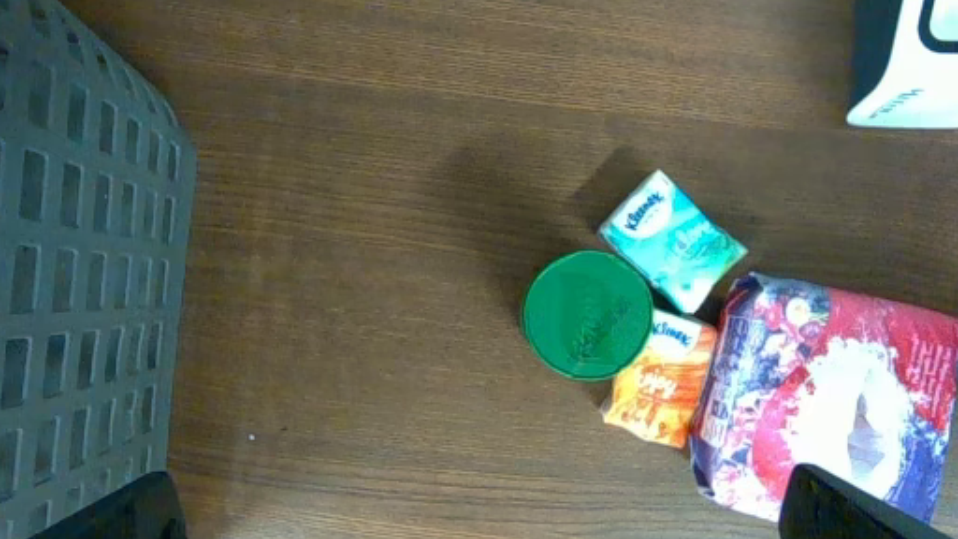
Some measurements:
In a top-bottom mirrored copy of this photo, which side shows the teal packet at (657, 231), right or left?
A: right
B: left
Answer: A: right
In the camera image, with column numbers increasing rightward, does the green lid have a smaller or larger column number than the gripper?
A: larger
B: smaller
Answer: A: larger
